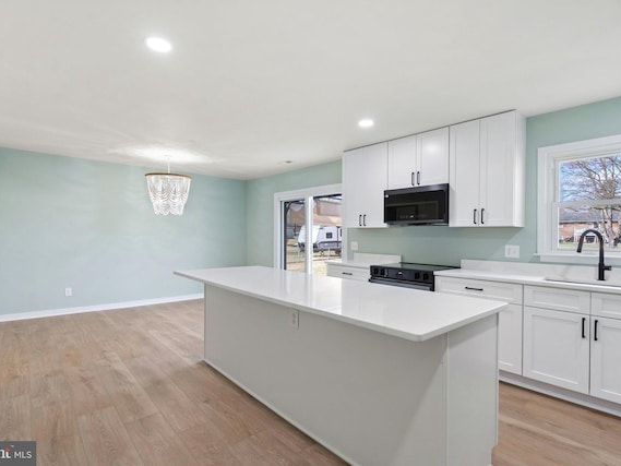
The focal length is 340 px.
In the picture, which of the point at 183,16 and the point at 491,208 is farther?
the point at 491,208

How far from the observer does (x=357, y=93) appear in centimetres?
265

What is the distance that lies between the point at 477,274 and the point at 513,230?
572 millimetres

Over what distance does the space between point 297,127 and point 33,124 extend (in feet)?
8.79

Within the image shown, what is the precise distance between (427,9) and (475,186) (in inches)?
76.5

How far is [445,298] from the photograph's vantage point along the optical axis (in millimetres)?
1848

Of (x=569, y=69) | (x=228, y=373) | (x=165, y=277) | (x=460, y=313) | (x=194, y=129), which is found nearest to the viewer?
(x=460, y=313)

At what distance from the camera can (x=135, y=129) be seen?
3.55 metres

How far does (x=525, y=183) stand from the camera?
122 inches

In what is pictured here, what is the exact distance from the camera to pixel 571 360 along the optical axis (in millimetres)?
2449

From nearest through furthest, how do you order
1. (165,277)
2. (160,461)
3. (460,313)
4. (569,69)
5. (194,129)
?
(460,313) < (160,461) < (569,69) < (194,129) < (165,277)

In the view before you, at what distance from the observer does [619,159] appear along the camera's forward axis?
9.00 ft

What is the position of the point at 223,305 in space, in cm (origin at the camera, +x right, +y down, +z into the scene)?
(-76, 63, 297)

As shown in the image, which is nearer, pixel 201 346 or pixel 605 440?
pixel 605 440

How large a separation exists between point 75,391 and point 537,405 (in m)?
3.45

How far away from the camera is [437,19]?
1.74 meters

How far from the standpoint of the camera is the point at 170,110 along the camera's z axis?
3019 mm

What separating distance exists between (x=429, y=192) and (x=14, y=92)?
368 centimetres

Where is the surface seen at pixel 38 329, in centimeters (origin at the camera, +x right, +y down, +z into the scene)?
(-338, 119, 422)

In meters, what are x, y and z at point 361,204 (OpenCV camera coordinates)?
(0.64, -0.35, 4.21)

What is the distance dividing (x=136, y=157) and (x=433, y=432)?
496 centimetres

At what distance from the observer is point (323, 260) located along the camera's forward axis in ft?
18.4
